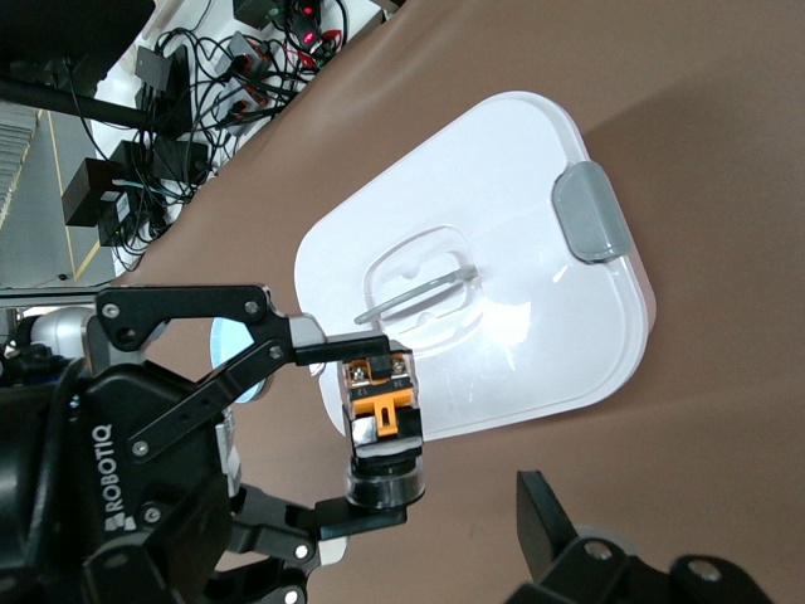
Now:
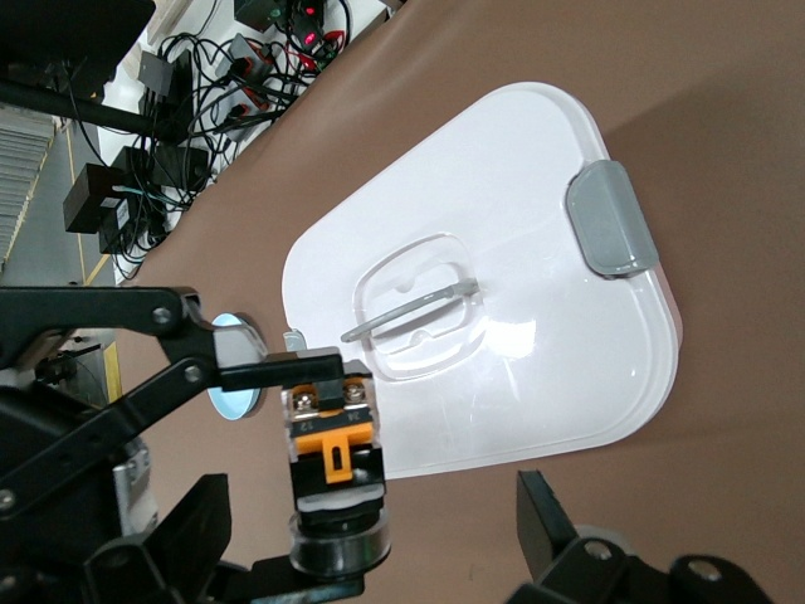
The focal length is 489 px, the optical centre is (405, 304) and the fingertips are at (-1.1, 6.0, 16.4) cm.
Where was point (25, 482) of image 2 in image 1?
[155, 435]
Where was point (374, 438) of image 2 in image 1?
[413, 401]
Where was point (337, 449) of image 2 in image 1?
[385, 409]
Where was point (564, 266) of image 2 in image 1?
[551, 253]
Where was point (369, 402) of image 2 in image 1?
[409, 372]
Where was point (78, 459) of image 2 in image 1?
[193, 418]
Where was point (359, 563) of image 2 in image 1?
[401, 498]
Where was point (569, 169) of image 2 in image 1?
[555, 169]
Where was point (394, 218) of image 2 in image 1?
[399, 212]
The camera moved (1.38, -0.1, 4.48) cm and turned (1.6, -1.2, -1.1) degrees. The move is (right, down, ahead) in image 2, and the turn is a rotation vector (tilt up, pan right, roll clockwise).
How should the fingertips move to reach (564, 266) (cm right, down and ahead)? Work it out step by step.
In image 1: (551, 253)
Lens distortion: small
Corrected for the turn = (551, 253) rotated by (-1.6, 1.2, 1.1) degrees = (563, 269)
Parallax in y = 269 - 266 = 3 px, too small to triangulate
Estimated depth ≈ 28.4 cm
Right of the camera = (x - centre x) × depth / focal length = (564 - 405) × 28.4 / 489 = 9.2 cm
Down from the camera = (y - centre y) × depth / focal length = (266 - 304) × 28.4 / 489 = -2.2 cm
Offset = (right, down, depth) - fingertips = (9.2, -2.2, 28.4) - (-1.1, 6.0, 16.4) = (10.3, -8.2, 12.0) cm
Would the fingertips close on that exact spot? no
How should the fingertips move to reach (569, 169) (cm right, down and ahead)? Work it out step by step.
In image 1: (555, 169)
Lens distortion: small
Corrected for the turn = (555, 169) rotated by (-1.6, 1.2, 1.1) degrees = (568, 186)
Parallax in y = 186 - 169 = 17 px
Pixels from centre = 186 - 304 = -118 px
Depth = (focal length × move down - pixels from centre × move ahead) / parallax = (489 × (-0.1) - (-118) × 4.48) / 17 = (-48.9 - (-528.64)) / 17 = 479.74 / 17 = 28.2 cm
Right of the camera = (x - centre x) × depth / focal length = (569 - 405) × 28.2 / 489 = 9.5 cm
Down from the camera = (y - centre y) × depth / focal length = (169 - 304) × 28.2 / 489 = -7.8 cm
Offset = (right, down, depth) - fingertips = (9.5, -7.8, 28.2) - (-1.1, 6.0, 16.4) = (10.6, -13.8, 11.8) cm
Would the fingertips close on that exact spot? no
